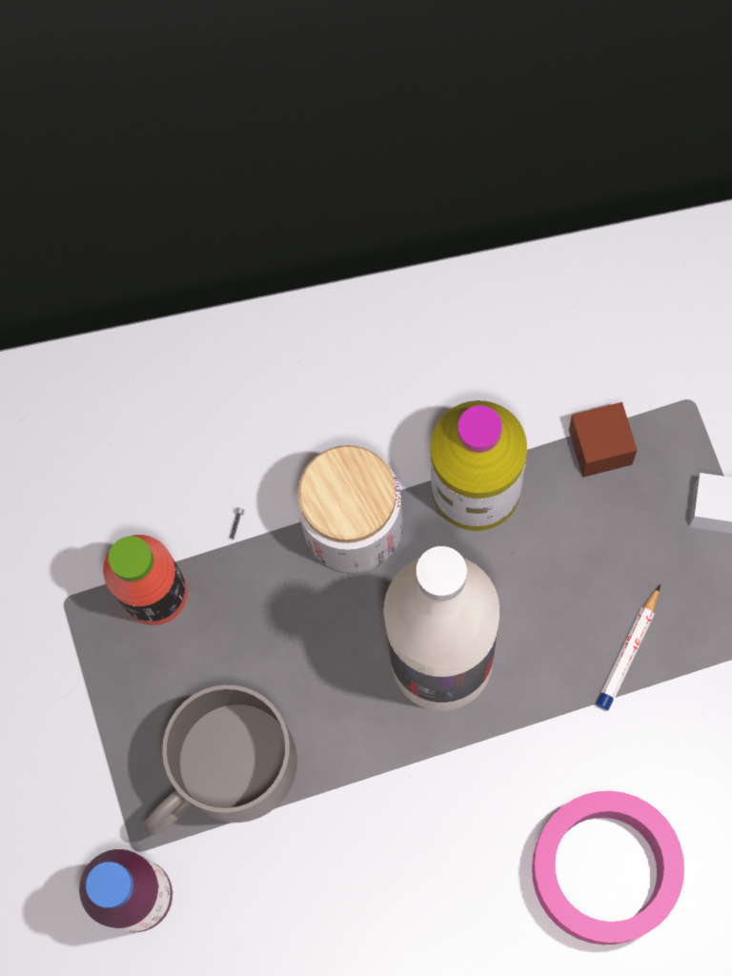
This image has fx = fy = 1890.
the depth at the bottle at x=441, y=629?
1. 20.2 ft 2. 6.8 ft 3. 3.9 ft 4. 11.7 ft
3

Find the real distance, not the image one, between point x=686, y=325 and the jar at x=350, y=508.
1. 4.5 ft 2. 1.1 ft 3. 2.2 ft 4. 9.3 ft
2

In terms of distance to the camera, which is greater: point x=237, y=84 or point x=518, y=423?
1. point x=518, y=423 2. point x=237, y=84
2

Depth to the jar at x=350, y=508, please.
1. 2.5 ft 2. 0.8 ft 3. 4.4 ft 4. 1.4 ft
3

